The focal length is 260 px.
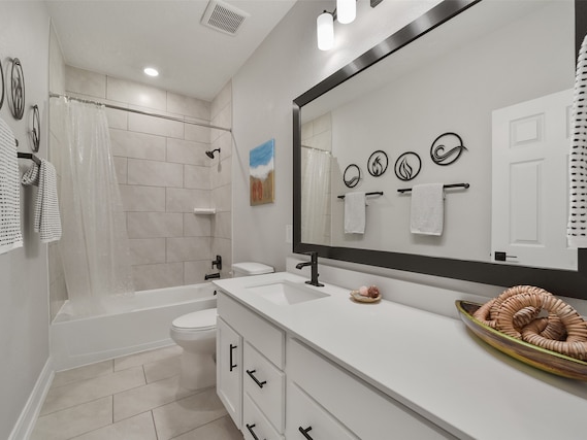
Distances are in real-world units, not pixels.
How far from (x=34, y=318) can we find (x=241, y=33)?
97.0 inches

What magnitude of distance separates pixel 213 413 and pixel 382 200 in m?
1.57

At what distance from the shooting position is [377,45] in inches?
49.1

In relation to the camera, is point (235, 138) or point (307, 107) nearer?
point (307, 107)

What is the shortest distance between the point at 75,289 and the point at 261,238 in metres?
1.55

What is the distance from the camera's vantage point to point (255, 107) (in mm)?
2314

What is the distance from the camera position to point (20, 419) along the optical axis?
4.18ft

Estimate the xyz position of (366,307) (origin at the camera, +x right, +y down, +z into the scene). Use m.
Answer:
(0.30, 0.36, 1.08)

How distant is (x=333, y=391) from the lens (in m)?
0.70

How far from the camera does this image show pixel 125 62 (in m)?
2.45

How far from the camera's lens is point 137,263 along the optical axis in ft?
9.31

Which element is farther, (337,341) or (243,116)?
(243,116)

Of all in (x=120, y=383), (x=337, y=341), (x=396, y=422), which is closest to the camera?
(x=396, y=422)

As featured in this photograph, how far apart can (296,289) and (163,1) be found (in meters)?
2.11

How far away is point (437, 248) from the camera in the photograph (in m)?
1.03

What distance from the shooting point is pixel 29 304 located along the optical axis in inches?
57.6

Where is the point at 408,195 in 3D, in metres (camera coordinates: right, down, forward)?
(0.49, -0.11, 1.13)

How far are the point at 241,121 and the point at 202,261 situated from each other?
1.75 m

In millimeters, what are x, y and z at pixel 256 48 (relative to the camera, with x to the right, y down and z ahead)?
(-328, -1501, 2285)

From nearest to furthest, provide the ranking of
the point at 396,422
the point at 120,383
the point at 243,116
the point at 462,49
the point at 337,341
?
the point at 396,422, the point at 337,341, the point at 462,49, the point at 120,383, the point at 243,116

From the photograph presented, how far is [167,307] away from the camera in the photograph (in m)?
2.40

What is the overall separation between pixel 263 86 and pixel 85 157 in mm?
1610

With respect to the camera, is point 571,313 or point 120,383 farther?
point 120,383
